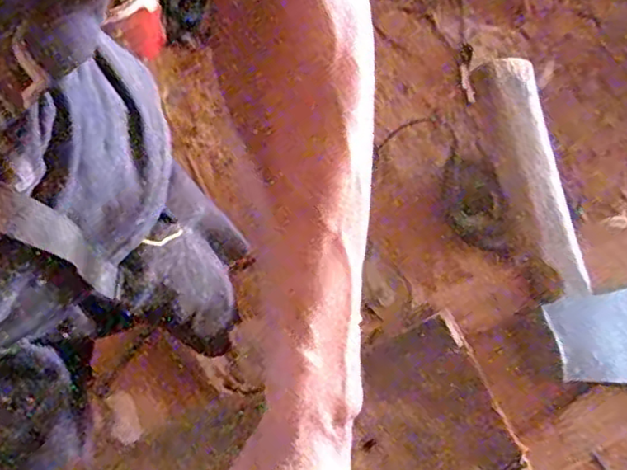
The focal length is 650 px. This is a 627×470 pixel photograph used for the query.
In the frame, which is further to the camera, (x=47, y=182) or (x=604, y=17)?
(x=604, y=17)

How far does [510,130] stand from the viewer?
0.49 meters

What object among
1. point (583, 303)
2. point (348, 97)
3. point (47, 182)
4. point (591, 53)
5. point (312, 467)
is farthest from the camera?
point (591, 53)

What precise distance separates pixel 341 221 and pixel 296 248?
0.085ft

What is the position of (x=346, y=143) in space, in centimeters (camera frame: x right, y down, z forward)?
(1.6, -4.4, 31.0)

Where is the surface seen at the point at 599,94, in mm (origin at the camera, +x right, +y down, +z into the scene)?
(667, -329, 1522)

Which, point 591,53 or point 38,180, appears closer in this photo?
point 38,180

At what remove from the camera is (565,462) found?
3.816ft

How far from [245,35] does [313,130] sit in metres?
0.05

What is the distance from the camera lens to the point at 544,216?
46.9cm

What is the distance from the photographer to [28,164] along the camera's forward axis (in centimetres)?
35.7

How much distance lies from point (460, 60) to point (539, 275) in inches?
6.86

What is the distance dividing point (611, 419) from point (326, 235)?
3.515 ft

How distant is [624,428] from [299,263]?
109.5 centimetres

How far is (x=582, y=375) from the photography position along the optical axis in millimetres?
422

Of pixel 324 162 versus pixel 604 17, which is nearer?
pixel 324 162

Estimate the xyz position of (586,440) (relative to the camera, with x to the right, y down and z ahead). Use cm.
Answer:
(49.3, 37.1, 117.6)

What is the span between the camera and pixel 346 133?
1.008 ft

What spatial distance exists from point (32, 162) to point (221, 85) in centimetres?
12.7

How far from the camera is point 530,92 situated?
0.49 meters

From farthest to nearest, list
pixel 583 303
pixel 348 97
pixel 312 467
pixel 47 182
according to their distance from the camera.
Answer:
pixel 583 303 → pixel 47 182 → pixel 312 467 → pixel 348 97

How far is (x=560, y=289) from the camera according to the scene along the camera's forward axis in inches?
17.97

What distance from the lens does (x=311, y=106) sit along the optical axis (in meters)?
0.30
